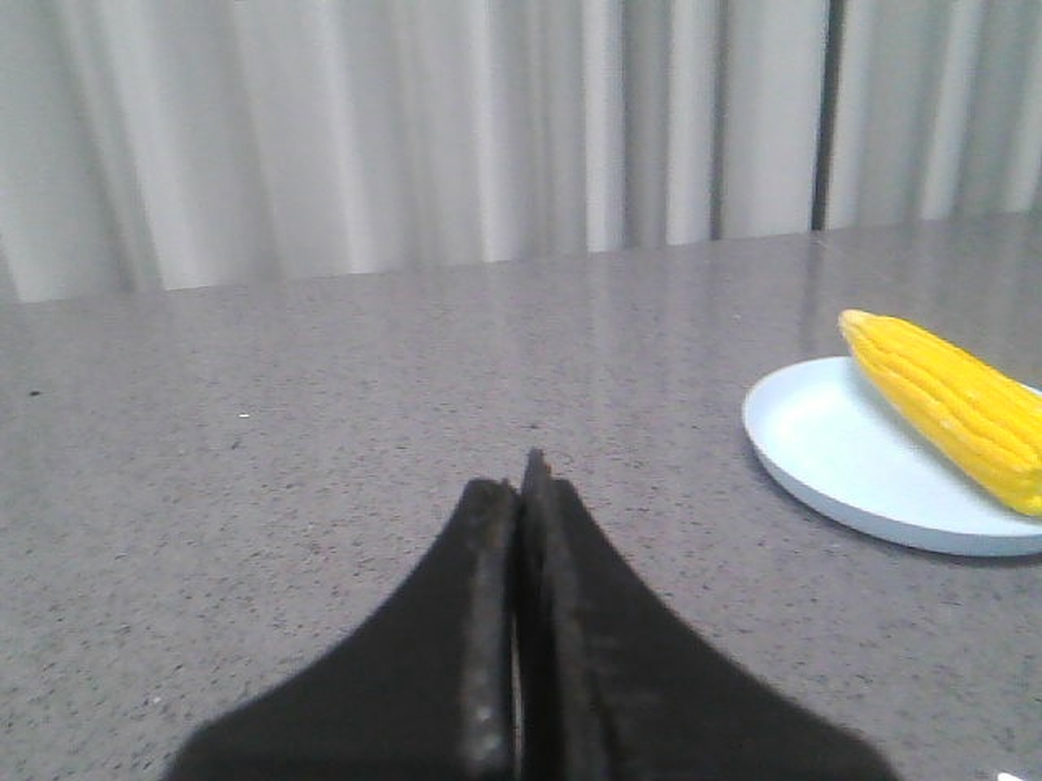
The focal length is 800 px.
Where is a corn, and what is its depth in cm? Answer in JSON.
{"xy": [982, 418], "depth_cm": 39.7}
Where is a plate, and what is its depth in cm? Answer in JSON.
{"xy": [826, 435], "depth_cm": 46.0}
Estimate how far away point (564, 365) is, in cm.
57.0
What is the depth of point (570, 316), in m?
0.654
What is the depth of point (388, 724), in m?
0.060
